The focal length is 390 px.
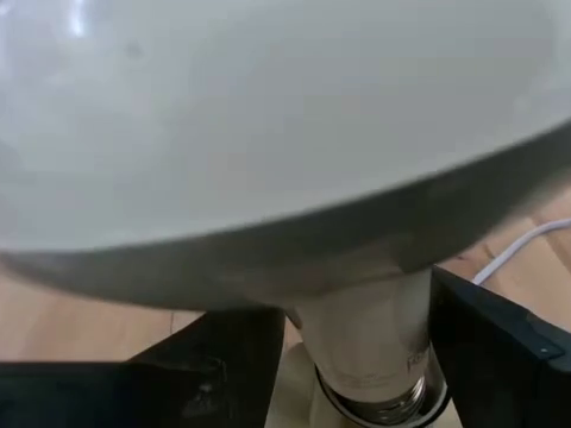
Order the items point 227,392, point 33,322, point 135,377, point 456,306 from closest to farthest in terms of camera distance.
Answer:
1. point 135,377
2. point 227,392
3. point 456,306
4. point 33,322

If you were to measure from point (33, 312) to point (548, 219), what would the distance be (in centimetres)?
33.3

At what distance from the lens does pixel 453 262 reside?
236 mm

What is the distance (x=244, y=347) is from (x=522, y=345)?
0.152 feet

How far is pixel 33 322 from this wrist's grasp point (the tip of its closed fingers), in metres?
0.19

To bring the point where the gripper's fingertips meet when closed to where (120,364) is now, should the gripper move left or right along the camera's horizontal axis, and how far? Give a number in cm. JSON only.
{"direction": "left", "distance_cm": 3.7}

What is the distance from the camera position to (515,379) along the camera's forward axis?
0.06m

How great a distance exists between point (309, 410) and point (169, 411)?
146mm

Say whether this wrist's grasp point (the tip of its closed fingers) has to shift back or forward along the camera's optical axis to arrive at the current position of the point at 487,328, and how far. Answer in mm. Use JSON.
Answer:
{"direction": "back", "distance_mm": 39}

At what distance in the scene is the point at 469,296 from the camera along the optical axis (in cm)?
8.0

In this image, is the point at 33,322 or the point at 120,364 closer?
the point at 120,364

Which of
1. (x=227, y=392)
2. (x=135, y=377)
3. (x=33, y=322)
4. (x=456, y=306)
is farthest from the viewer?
(x=33, y=322)

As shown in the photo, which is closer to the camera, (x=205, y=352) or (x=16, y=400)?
(x=16, y=400)

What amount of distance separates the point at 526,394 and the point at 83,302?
0.22 metres

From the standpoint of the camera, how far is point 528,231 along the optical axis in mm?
254

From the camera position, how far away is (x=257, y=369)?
2.89 inches

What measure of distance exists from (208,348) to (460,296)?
0.05 metres

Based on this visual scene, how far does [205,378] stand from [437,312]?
0.06 m

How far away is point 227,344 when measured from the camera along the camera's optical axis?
0.06 metres

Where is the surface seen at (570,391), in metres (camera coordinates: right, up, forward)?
(0.039, -0.025, 0.049)

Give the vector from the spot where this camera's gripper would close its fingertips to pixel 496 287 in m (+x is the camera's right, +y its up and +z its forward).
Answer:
(0.105, -0.024, 0.111)

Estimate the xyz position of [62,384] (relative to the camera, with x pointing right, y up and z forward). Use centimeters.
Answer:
(-2.0, -1.6, 3.7)

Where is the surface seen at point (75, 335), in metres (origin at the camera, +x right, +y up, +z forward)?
(-0.106, -0.062, 0.206)

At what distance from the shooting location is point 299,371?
0.18m

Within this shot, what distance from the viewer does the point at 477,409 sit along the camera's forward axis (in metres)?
0.07

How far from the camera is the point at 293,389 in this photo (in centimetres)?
17.6

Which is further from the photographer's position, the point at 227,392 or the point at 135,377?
the point at 227,392
